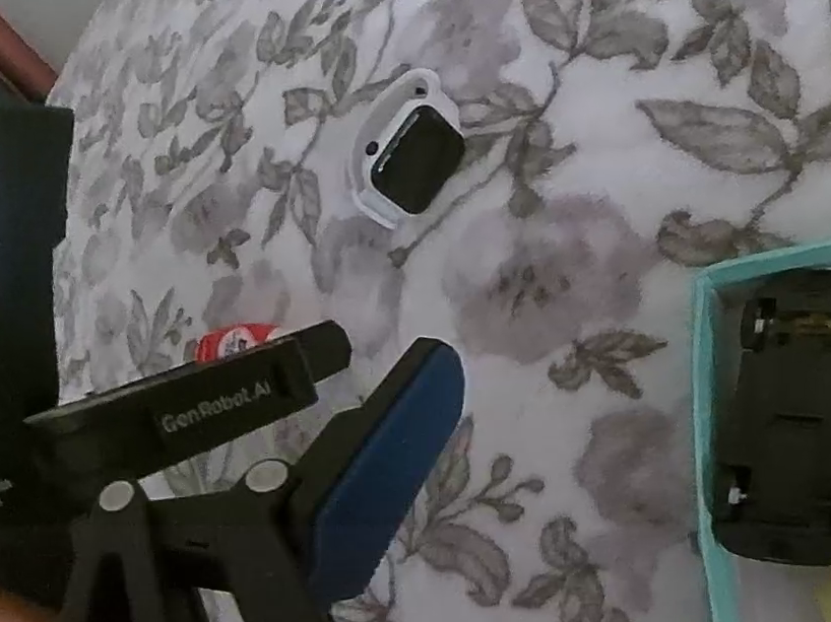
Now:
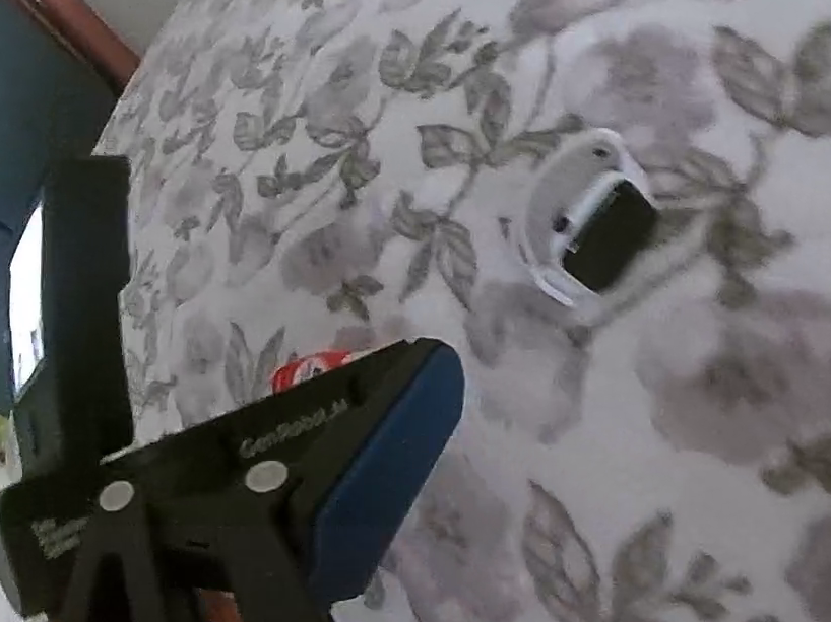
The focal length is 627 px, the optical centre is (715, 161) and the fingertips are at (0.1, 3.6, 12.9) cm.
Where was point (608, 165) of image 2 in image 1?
[419, 97]
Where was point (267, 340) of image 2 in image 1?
[160, 302]
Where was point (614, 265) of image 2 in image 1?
[431, 192]
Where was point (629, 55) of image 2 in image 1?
[455, 7]
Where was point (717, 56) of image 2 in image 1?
out of view
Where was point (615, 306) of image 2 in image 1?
[427, 227]
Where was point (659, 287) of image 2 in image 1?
[462, 205]
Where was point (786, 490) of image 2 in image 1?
[571, 387]
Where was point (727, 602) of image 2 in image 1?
[524, 503]
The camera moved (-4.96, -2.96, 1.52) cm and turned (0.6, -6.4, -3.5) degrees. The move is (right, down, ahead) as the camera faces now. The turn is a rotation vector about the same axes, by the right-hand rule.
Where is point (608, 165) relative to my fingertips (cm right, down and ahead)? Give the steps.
In image 1: (419, 97)
Lens distortion: too large to triangulate
Estimated depth ≈ 22.8 cm
Right of the camera = (x − centre x) × depth ÷ focal length = (608 − 715) × 22.8 ÷ 627 = -3.9 cm
Down from the camera = (y − centre y) × depth ÷ focal length = (165 − 161) × 22.8 ÷ 627 = 0.1 cm
From the fingertips = (right, down, depth) − fingertips = (-3.9, 0.1, 22.8) − (0.1, 3.6, 12.9) = (-4.0, -3.5, 9.9) cm
Would closing now pinch that exact spot? no
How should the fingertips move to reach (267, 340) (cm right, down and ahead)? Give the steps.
In image 1: (160, 302)
Lens distortion: too large to triangulate
Estimated depth ≈ 24.7 cm
Right of the camera ≈ -22.6 cm
Down from the camera ≈ 9.0 cm
From the fingertips = (right, down, depth) − fingertips = (-22.6, 9.0, 24.7) − (0.1, 3.6, 12.9) = (-22.7, 5.4, 11.8) cm
Would closing now pinch that exact spot? no
